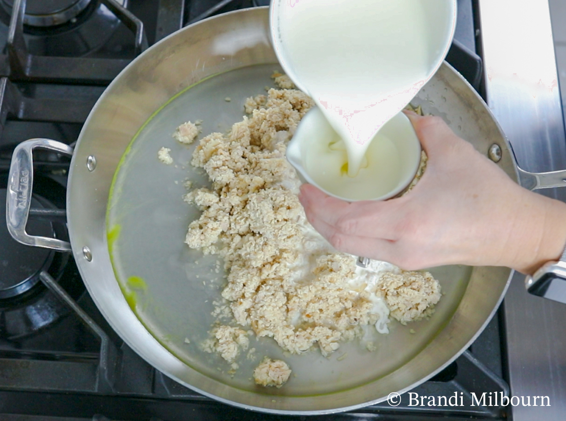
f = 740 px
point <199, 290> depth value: 589 mm
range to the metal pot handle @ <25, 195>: 535 mm
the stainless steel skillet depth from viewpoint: 610 mm
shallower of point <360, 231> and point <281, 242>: point <360, 231>
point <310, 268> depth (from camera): 575 mm
